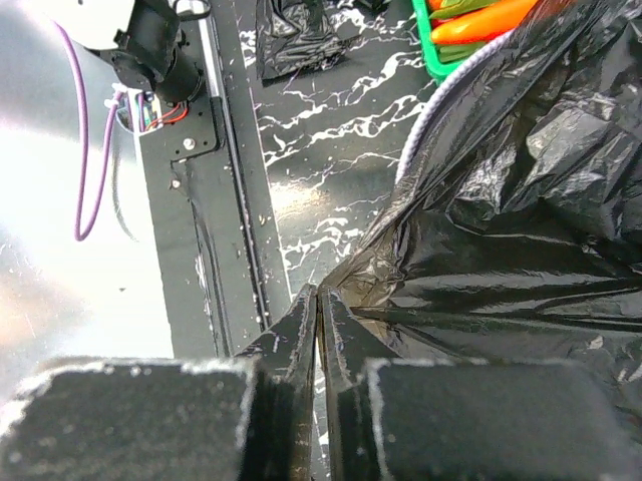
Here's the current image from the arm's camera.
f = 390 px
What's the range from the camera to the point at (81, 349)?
20.3 inches
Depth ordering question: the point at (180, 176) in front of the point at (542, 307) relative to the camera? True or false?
false
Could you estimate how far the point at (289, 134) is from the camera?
19.1 inches
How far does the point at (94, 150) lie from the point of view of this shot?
21.3 inches
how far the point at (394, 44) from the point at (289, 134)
6.5 inches
